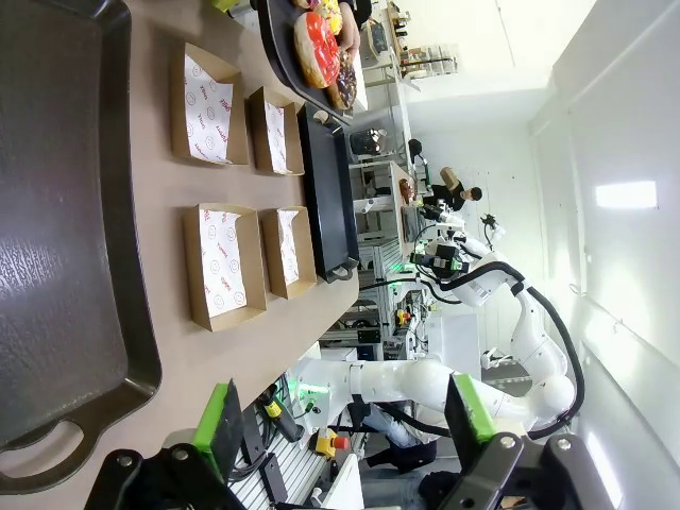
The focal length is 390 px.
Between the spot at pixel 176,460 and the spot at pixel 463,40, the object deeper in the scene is the spot at pixel 463,40.
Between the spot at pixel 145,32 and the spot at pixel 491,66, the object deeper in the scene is the spot at pixel 491,66.
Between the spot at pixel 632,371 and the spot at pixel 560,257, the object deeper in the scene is the spot at pixel 560,257.
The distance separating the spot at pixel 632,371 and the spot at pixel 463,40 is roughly 13 ft.
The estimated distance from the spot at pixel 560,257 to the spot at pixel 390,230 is 9 ft.
